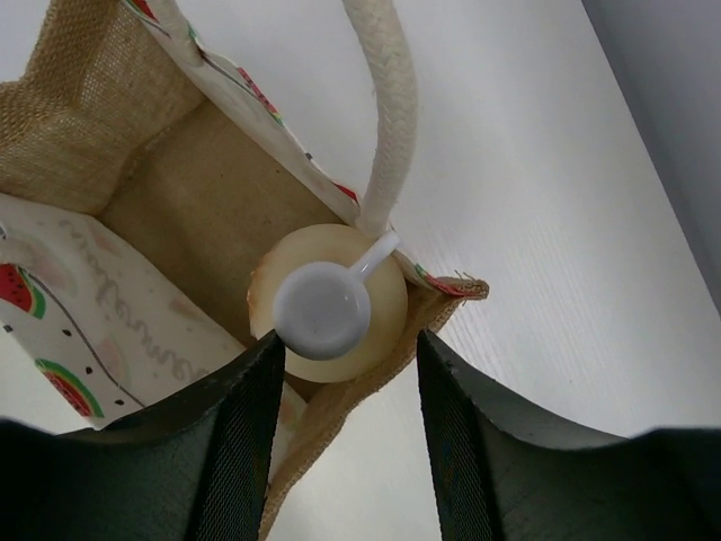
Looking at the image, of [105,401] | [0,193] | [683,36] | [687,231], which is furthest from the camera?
[687,231]

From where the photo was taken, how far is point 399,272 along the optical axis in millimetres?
188

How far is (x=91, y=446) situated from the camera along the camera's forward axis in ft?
0.140

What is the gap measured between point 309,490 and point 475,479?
27.6cm

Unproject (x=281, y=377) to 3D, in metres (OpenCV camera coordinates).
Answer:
(-0.025, 0.032, 0.137)

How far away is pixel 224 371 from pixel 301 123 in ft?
0.849

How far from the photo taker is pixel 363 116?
32.6 centimetres

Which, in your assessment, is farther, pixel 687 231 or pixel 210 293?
pixel 687 231

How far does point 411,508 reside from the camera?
0.318 m

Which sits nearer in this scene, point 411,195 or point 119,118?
point 119,118

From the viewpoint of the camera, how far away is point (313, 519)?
0.315 m

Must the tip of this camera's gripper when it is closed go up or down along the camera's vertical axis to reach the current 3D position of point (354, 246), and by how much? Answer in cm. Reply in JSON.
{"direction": "up", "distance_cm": 3.1}

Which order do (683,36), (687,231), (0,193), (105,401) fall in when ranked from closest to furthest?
(105,401), (0,193), (683,36), (687,231)

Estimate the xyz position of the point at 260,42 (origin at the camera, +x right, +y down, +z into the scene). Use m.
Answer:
(-0.074, -0.172, 0.325)

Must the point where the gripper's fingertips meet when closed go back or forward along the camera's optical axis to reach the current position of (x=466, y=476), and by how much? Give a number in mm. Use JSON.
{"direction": "back", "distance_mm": 69}

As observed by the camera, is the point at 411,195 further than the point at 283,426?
Yes

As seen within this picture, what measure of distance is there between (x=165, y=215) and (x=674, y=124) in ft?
1.274

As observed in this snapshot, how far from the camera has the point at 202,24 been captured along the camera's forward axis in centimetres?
32.4

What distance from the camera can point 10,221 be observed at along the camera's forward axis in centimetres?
20.1

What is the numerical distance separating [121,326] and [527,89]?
12.48 inches

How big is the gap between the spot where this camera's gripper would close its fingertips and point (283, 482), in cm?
7.8

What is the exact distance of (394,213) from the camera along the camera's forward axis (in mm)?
325

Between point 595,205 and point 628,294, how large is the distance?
71 millimetres

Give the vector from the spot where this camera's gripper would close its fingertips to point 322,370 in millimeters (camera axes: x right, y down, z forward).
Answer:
(-11, 18, 28)

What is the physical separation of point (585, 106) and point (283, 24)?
0.772 ft

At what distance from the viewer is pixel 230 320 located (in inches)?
12.58

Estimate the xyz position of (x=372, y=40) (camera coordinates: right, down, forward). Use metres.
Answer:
(0.002, -0.045, 0.085)
